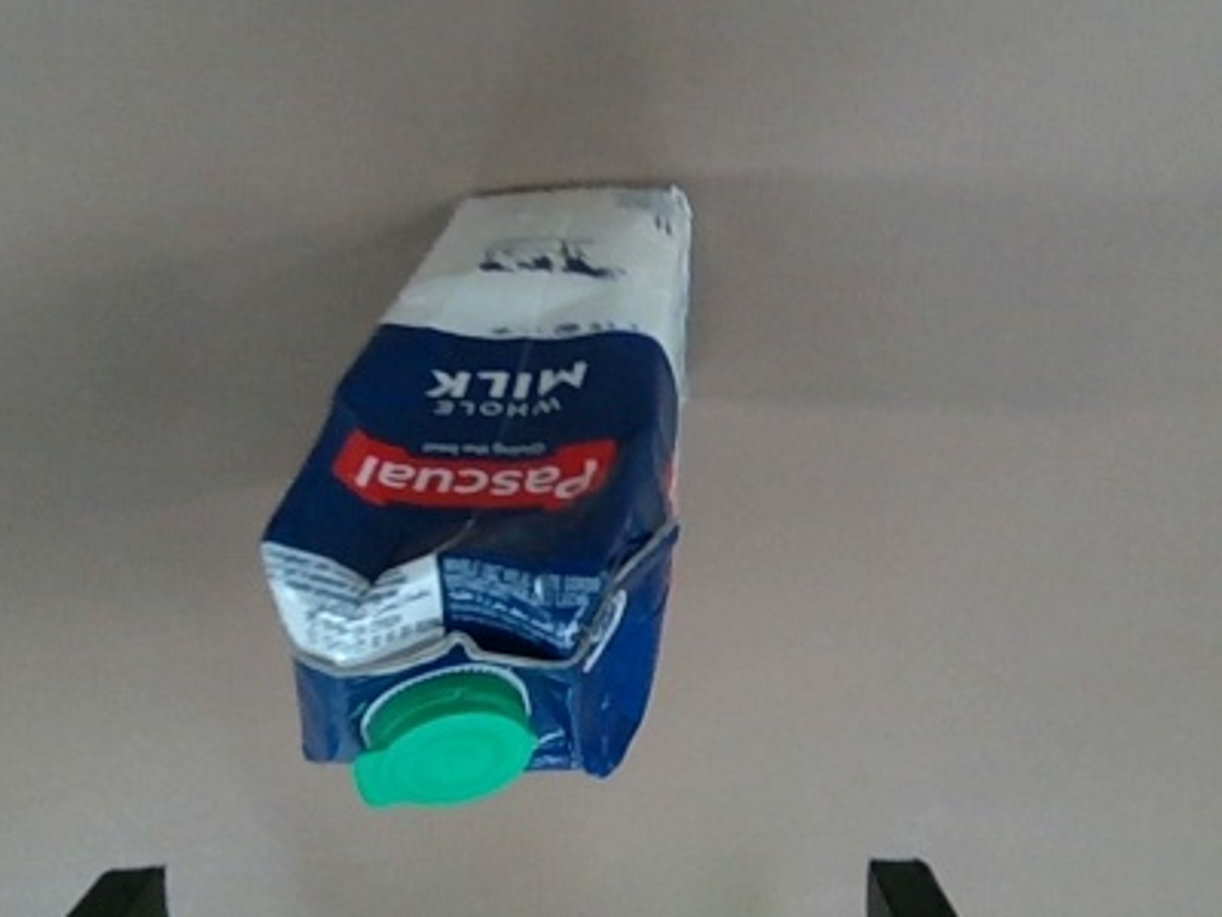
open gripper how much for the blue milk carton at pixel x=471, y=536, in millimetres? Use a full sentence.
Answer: Edge to edge, the blue milk carton at pixel x=471, y=536 spans 74 millimetres.
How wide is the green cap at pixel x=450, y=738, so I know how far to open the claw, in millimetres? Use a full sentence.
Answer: The breadth of the green cap at pixel x=450, y=738 is about 34 millimetres.
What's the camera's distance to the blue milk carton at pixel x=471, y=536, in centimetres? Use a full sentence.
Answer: The blue milk carton at pixel x=471, y=536 appears at a camera distance of 21.5 centimetres.
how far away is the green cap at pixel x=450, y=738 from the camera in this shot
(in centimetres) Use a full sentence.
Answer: The range from the camera to the green cap at pixel x=450, y=738 is 22.2 centimetres.
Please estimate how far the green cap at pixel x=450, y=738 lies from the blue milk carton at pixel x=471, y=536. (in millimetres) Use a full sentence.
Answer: Between the green cap at pixel x=450, y=738 and the blue milk carton at pixel x=471, y=536, the distance is 39 millimetres.
